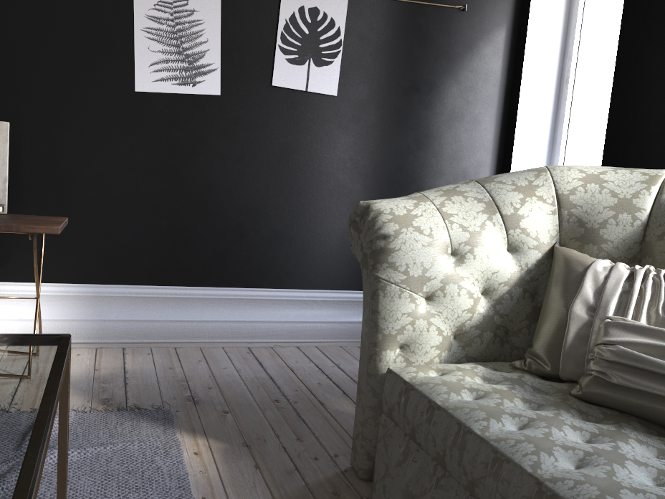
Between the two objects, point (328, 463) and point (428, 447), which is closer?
point (428, 447)

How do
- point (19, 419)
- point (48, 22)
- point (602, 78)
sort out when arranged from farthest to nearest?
point (602, 78)
point (48, 22)
point (19, 419)

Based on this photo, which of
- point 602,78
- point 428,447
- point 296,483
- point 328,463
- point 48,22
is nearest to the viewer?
point 428,447

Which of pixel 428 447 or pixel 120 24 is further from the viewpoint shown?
pixel 120 24

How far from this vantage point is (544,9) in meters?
4.16

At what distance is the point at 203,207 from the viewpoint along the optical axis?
12.1 feet

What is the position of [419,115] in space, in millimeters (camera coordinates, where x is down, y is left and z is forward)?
(-848, -553, 4071)

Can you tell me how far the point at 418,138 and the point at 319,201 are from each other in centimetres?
77

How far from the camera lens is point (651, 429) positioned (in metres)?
1.59

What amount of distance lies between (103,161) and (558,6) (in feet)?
9.90

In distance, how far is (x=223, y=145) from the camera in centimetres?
369

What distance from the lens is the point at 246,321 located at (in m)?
3.84

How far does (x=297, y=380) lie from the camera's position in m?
3.18

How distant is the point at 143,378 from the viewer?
3.01m

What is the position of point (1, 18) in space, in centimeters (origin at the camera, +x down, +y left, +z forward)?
(-117, 168, 326)

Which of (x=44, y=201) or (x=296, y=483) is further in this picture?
(x=44, y=201)

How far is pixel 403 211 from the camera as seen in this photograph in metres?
2.17

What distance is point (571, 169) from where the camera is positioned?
2333 mm

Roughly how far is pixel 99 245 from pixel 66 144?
1.86 feet

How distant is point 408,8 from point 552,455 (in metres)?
3.22

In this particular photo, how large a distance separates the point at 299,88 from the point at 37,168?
1517mm

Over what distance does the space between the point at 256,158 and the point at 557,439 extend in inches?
106

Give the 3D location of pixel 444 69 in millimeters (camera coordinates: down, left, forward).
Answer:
(-1141, -713, 4089)
